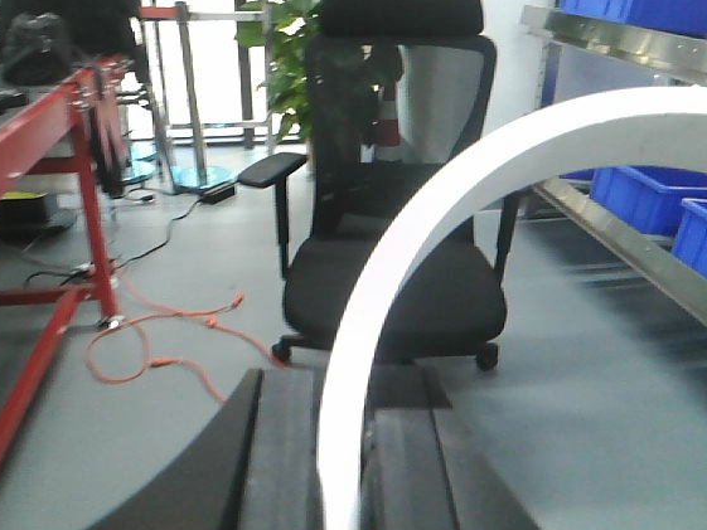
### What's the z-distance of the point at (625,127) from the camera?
0.11 m or so.

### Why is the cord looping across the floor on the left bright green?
The looping cord on the floor at the left is orange, not green.

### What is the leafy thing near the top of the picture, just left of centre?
It is a green plant.

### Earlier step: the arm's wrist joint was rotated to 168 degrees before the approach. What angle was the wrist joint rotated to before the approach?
The wrist joint was rotated to 168 degrees.

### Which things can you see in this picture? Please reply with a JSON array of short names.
["office chair", "curved white tube", "red metal frame", "orange cable", "black cable", "green plant", "blue bins", "metal shelves", "gripper fingers"]

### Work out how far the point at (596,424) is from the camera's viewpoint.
Around 1.66 m.

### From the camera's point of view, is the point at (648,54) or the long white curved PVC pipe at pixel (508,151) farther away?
That's the point at (648,54).

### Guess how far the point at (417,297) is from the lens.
Somewhere near 1.40 m.

